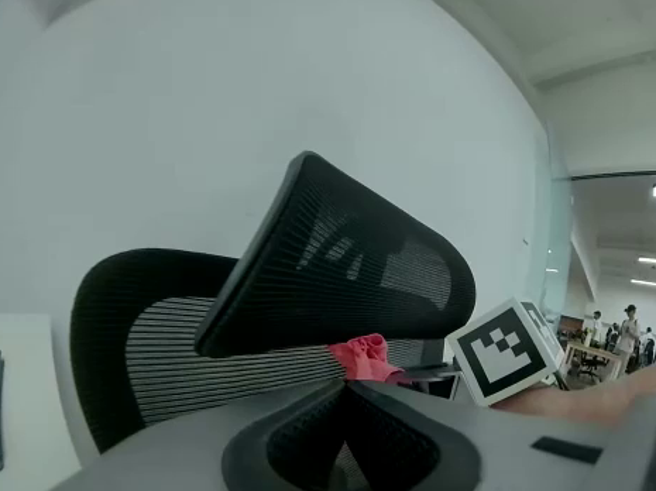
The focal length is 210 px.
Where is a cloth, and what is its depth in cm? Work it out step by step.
Location: (367, 357)
Edges: (344, 370), (387, 347)
Size in the image = sqrt((387 - 344)**2 + (370 - 347)**2) = 49 px
Actual size ~ 5.8 cm
Depth = focal length * actual size / size in the image = 210 * 5.8 / 49 = 24.9 cm
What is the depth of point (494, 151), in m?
0.806
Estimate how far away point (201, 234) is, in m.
0.404
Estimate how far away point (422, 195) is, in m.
0.634
